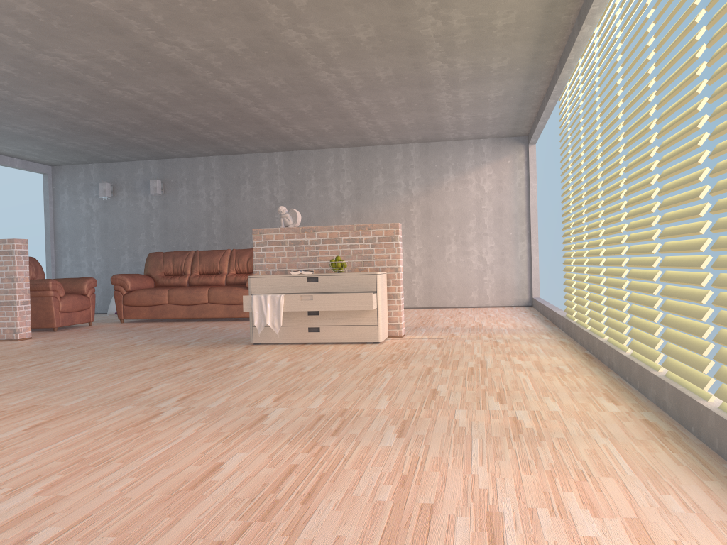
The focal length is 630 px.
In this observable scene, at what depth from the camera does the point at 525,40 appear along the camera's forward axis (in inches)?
202

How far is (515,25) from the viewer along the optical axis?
4.79 metres

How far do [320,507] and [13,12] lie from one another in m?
4.17

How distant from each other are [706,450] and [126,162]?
32.0 feet

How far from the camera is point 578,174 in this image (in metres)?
4.97

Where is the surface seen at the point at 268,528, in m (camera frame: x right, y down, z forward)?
(-0.25, 0.67, 1.64)

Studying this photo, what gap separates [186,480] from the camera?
2036 mm

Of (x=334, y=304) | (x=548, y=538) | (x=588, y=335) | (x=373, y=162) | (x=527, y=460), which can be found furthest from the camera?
(x=373, y=162)

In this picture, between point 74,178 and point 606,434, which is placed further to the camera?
point 74,178

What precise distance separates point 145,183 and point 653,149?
873 centimetres

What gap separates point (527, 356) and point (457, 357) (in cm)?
49

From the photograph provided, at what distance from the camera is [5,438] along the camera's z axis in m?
2.63

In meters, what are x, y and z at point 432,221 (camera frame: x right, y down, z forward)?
(1.02, -0.75, 9.35)

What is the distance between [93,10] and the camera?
4303mm

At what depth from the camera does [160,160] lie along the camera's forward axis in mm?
10101

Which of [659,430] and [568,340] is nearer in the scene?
[659,430]

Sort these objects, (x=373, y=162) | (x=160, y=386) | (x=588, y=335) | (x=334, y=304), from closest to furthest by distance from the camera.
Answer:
(x=160, y=386), (x=588, y=335), (x=334, y=304), (x=373, y=162)

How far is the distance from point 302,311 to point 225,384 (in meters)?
1.82

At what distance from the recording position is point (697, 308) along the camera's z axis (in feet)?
7.95

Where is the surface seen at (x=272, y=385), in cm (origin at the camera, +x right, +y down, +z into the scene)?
(-52, 65, 362)

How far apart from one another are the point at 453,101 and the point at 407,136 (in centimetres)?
188

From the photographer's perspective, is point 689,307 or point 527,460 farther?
point 689,307

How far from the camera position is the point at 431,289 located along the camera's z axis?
9372 millimetres
